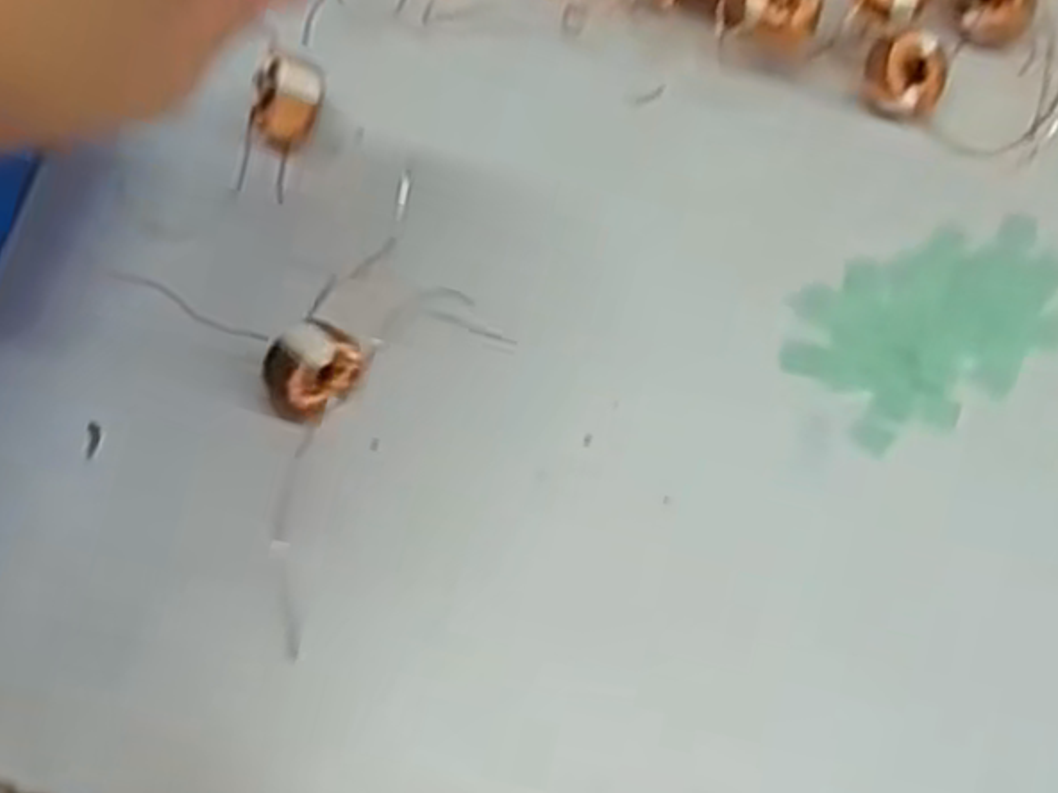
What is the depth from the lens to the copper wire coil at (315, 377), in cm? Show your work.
Edge pixels: (272, 409), (357, 340)
Actual size across the line of sight: about 3.0 cm
Apparent size = sqrt((357 - 272)^2 + (409 - 340)^2) = 109 px
Focal length: about 1250 px
Depth = focal length * actual size / apparent size = 1250 * 3.0 / 109 = 34.4 cm
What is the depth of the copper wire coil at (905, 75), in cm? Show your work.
Edge pixels: (905, 30), (905, 121)
Actual size across the line of sight: about 2.9 cm
Apparent size = 121 - 30 = 91 px
Depth = focal length * actual size / apparent size = 1250 * 2.9 / 91 = 39.8 cm
